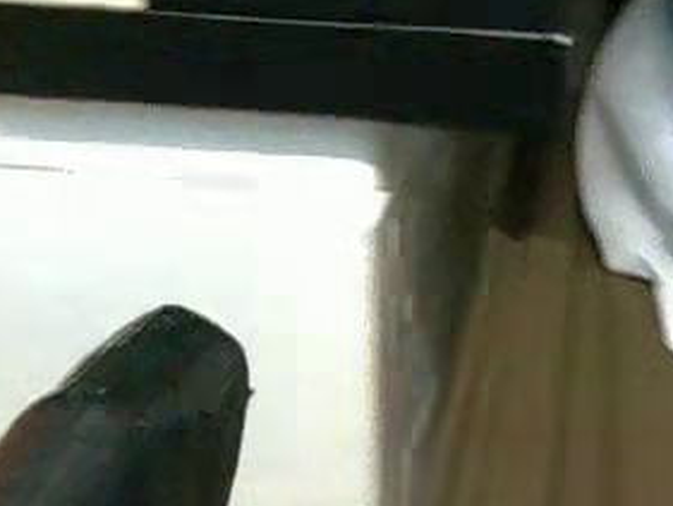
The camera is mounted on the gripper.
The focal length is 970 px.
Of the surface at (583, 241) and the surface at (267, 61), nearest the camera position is the surface at (267, 61).
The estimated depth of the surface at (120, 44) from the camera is 323 mm.
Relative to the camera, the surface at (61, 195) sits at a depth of 343 mm.
